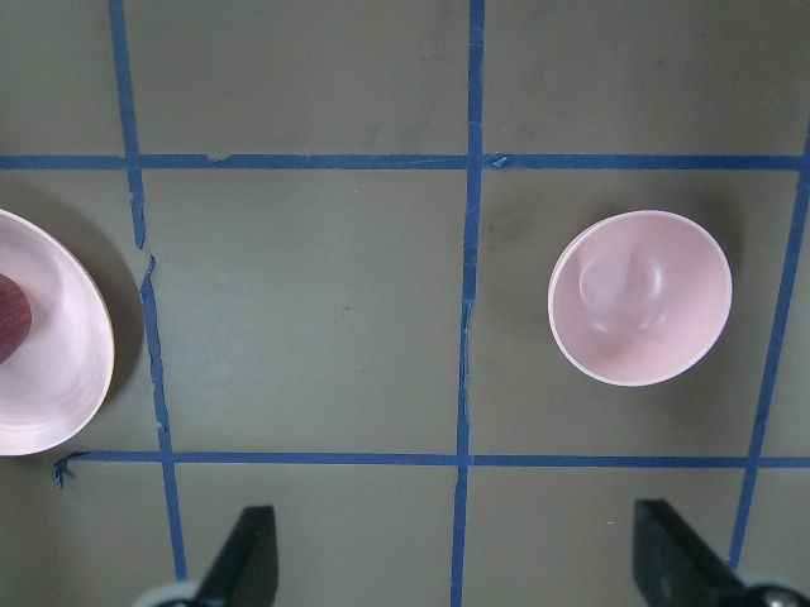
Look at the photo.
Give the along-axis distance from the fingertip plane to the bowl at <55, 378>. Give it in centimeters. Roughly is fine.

About 29 centimeters

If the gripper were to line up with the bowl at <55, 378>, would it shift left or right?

Left

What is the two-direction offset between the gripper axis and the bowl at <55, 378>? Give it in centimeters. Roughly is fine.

Left: 29 centimeters, down: 3 centimeters

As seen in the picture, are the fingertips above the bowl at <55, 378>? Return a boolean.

False

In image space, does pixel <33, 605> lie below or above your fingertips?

Below

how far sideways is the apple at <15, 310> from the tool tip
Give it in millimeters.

Left: 293 millimeters

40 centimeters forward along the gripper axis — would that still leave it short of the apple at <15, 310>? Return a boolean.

False

